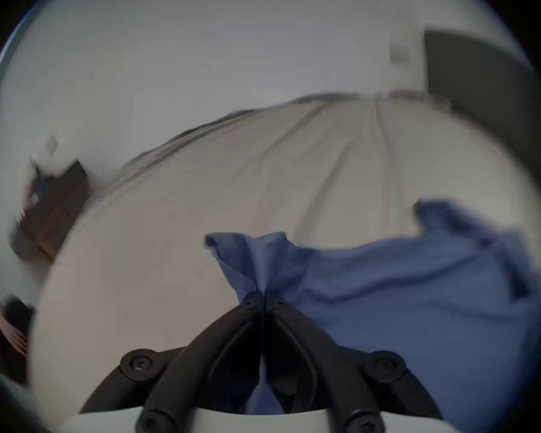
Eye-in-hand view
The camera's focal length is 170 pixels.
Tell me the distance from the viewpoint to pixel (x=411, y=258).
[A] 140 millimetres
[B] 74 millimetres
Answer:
A
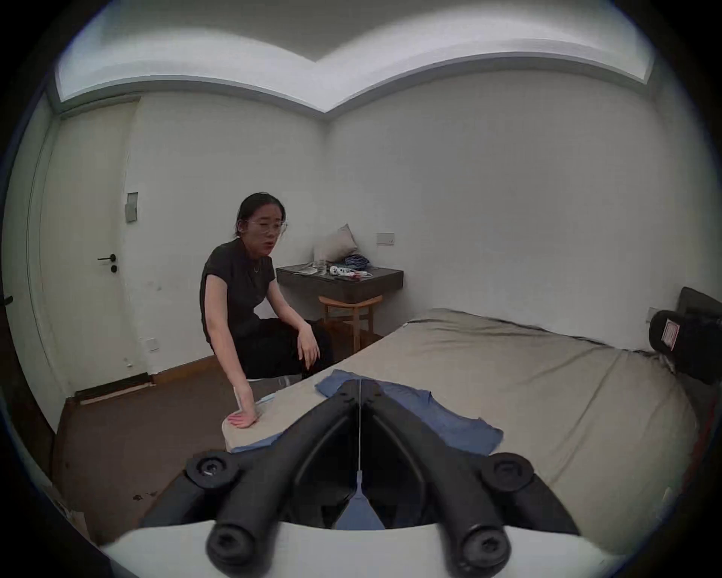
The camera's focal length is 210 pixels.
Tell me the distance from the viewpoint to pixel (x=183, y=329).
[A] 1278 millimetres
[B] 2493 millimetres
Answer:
A
